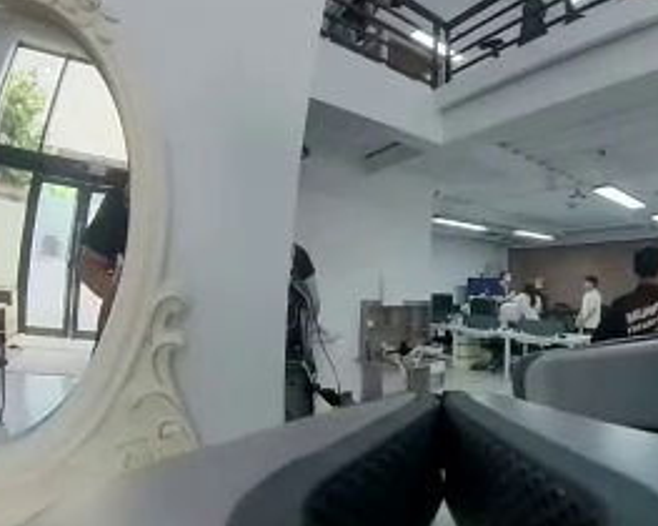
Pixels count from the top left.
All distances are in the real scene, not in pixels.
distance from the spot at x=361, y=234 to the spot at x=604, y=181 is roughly 2.93m
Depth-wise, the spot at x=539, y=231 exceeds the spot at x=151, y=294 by 4.07m.
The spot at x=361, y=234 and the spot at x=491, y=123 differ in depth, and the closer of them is the spot at x=491, y=123.
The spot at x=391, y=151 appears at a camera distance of 3.83m.
